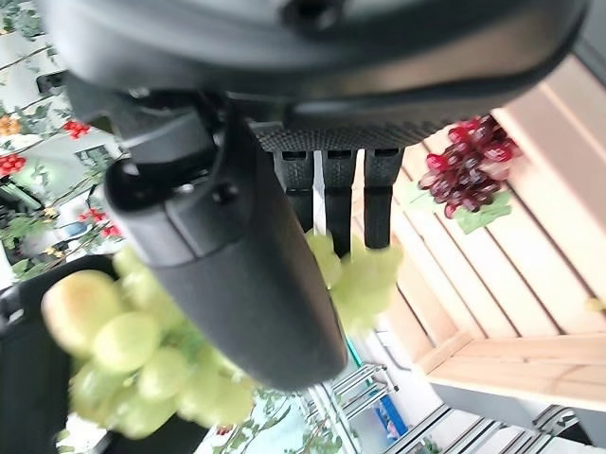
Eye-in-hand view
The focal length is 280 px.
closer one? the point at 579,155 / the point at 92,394 The point at 92,394.
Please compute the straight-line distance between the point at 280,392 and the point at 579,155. 29.7cm.
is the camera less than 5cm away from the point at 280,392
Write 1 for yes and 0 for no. 0
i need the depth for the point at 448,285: 53.9cm.
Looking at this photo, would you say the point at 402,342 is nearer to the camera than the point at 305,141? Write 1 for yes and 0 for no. 0
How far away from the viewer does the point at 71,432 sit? 12.8cm.
